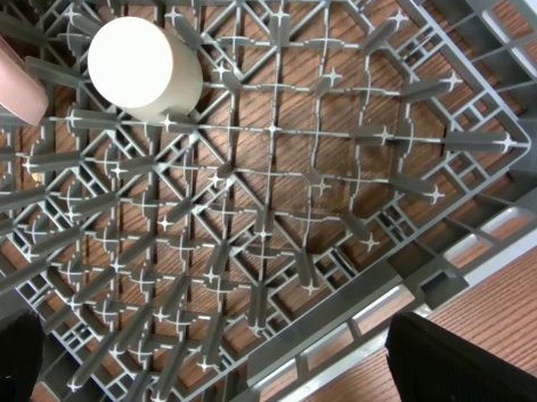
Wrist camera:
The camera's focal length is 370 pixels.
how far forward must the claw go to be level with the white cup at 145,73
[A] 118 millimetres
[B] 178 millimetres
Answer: B
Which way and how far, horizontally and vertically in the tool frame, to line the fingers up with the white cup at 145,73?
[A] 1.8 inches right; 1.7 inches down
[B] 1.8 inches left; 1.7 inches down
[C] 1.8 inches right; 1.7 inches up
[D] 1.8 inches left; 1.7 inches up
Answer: D
